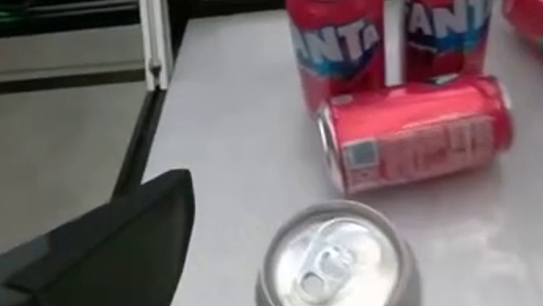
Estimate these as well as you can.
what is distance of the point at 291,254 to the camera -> 7.8 inches.
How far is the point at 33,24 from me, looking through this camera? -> 21.8 inches.
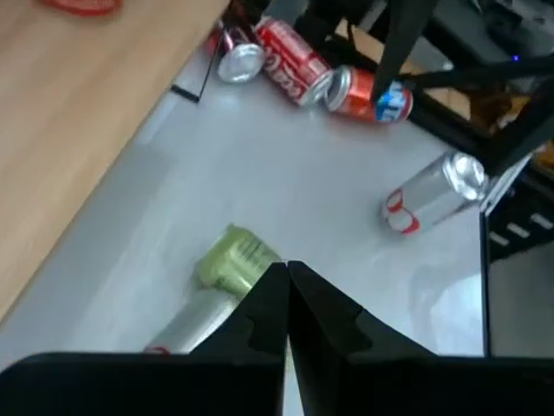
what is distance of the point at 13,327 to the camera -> 10.8 inches.
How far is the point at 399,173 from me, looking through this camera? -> 22.6 inches.
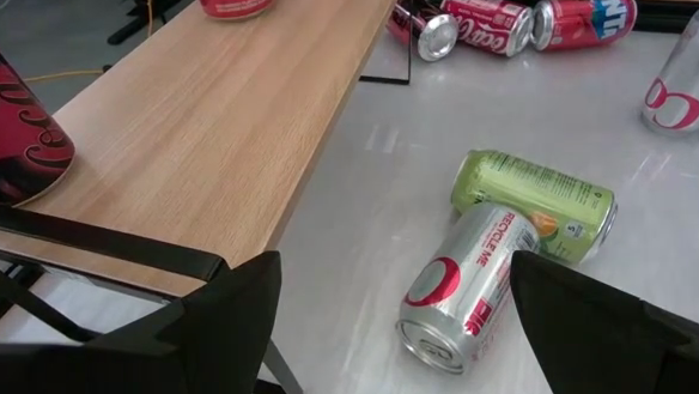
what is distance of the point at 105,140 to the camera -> 9.6 inches.
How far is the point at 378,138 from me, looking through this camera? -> 17.8 inches.
